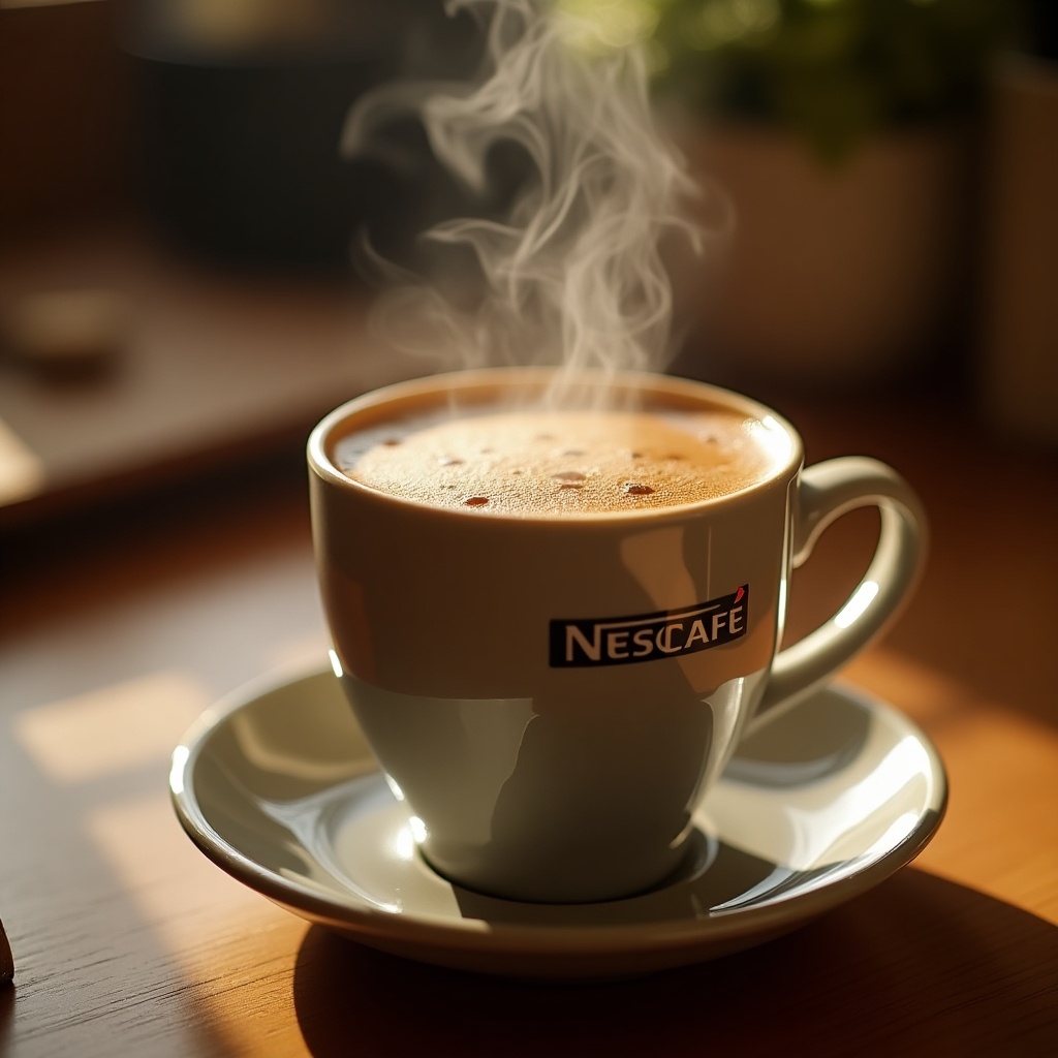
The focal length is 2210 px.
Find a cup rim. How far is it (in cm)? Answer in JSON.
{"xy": [538, 380], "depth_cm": 43.8}
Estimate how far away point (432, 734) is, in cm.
38.4
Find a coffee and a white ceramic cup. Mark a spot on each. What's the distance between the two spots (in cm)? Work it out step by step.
Coffee: at (561, 458), depth: about 40.6 cm
White ceramic cup: at (579, 644), depth: about 36.9 cm
Difference in the image plane: about 3.2 cm
Depth difference = 40.6 - 36.9 = 3.7 cm
Straight-line distance = sqrt(difference in the image plane^2 + depth difference^2) = sqrt(3.2^2 + 3.7^2) = 4.9 cm
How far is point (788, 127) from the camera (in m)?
0.646
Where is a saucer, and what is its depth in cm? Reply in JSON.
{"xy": [719, 902], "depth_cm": 39.4}
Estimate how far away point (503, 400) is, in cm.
43.7
